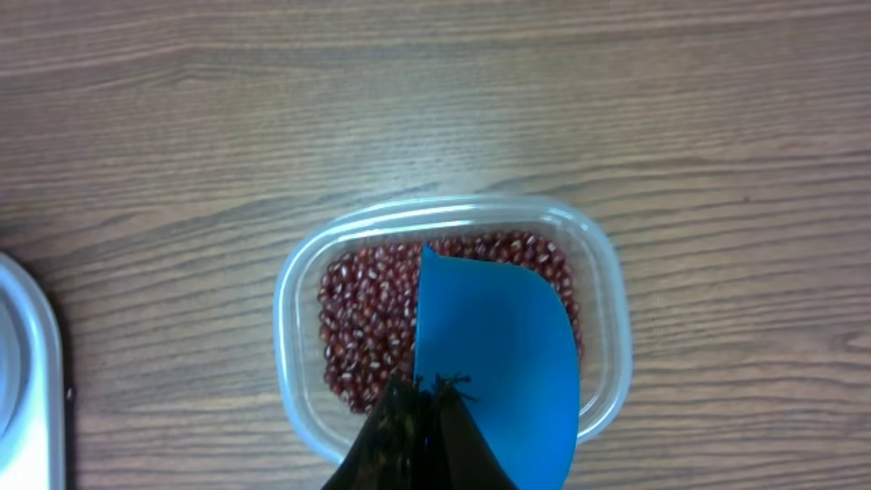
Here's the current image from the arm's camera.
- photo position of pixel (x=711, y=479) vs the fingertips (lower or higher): lower
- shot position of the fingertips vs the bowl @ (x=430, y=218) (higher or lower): lower
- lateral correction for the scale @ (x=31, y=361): left
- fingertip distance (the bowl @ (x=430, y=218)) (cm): 11.6
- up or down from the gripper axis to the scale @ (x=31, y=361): down
